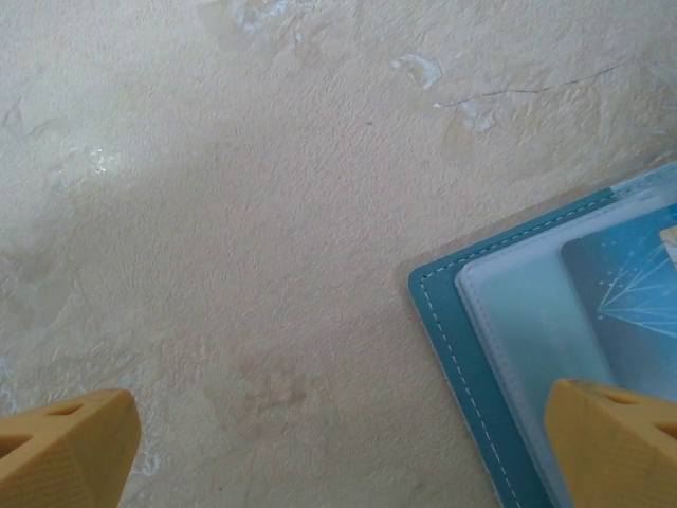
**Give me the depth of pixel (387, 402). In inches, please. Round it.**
In this image, the depth of pixel (387, 402) is roughly 5 in.

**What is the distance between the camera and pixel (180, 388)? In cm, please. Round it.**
Relative to the camera, pixel (180, 388) sits at a depth of 13 cm.

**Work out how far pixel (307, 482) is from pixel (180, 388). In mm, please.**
The distance of pixel (307, 482) from pixel (180, 388) is about 47 mm.

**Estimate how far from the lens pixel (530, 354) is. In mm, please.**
Pixel (530, 354) appears at a camera distance of 106 mm.

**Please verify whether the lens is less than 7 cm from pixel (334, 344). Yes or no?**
no

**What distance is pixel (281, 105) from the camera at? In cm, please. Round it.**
The camera is separated from pixel (281, 105) by 13 cm.

